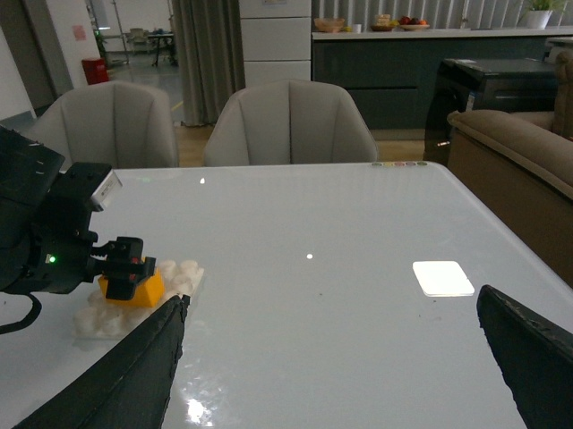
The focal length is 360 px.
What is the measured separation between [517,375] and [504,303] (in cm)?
1.7

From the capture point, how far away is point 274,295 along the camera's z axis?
488 millimetres

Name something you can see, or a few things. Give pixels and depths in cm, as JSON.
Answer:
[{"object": "yellow block", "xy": [151, 290], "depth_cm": 42.6}]

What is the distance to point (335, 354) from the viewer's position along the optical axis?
40.4 cm

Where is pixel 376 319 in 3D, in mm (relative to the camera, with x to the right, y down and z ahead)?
(113, 127, 448)

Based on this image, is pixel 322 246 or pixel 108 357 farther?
pixel 322 246

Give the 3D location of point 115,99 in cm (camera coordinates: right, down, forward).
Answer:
(-47.1, -32.9, 97.5)

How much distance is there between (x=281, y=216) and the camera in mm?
679

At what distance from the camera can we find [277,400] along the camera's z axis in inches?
14.03

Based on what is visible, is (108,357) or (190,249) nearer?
(108,357)

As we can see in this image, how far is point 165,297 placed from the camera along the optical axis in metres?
0.445

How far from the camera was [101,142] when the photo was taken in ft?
3.256

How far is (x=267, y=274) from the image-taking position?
0.527 meters

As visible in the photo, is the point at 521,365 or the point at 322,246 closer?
the point at 521,365

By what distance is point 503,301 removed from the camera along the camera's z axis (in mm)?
87

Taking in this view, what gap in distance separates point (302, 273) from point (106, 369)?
46.1 centimetres

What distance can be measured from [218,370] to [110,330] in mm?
137

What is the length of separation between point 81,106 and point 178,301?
1075mm
